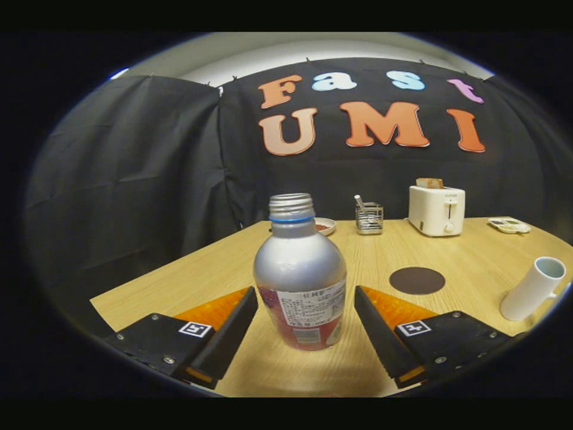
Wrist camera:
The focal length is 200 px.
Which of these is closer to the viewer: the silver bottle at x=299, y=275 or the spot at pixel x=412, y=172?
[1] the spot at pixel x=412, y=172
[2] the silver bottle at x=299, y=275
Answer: [2]
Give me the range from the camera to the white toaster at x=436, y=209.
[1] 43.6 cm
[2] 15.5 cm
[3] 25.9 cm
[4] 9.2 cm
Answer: [1]
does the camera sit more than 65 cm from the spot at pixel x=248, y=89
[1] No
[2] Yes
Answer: [2]
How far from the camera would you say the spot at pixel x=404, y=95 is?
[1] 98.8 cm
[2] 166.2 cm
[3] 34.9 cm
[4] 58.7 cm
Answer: [4]
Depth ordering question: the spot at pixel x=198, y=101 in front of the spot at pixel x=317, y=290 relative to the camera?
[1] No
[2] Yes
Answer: [1]
